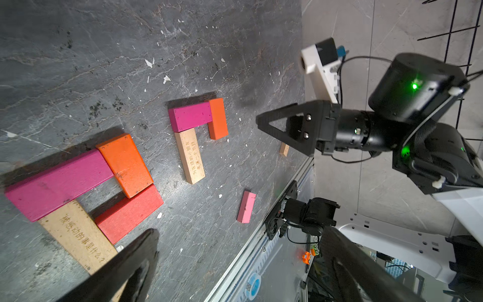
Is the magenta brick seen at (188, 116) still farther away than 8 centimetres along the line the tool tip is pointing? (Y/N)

Y

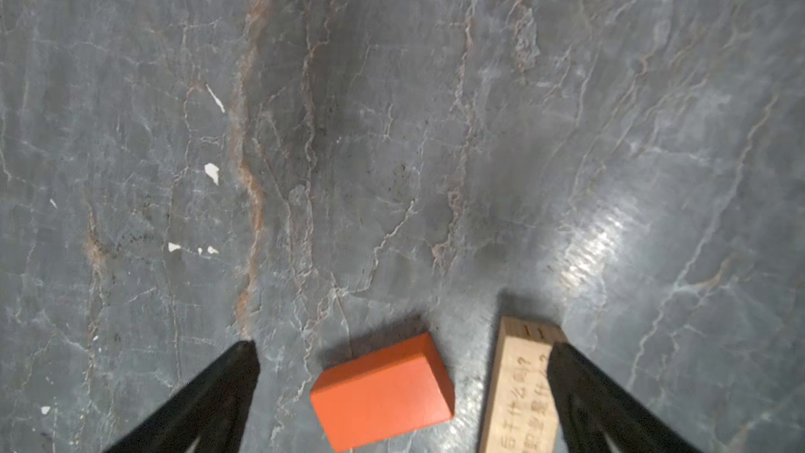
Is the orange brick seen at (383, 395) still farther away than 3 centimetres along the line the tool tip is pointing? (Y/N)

N

